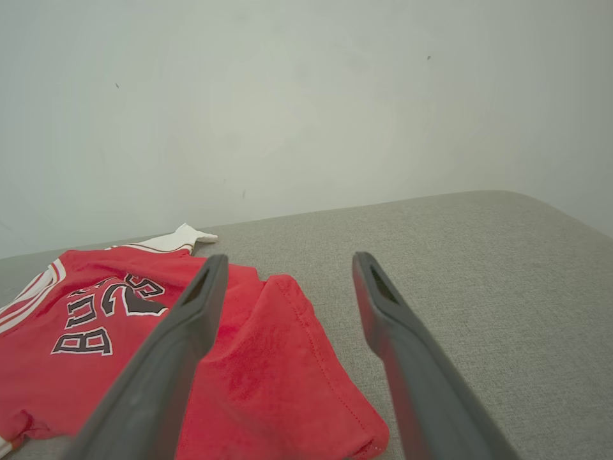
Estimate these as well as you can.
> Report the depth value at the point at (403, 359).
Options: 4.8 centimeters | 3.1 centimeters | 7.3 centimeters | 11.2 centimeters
7.3 centimeters
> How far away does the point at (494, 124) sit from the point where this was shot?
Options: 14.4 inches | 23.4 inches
23.4 inches
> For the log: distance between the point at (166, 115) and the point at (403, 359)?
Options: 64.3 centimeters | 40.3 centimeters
64.3 centimeters
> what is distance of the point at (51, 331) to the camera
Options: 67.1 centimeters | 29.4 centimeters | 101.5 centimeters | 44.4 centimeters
29.4 centimeters
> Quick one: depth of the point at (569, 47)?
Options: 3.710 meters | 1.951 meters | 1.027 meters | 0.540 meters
0.540 meters
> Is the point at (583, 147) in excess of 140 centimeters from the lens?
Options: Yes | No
No
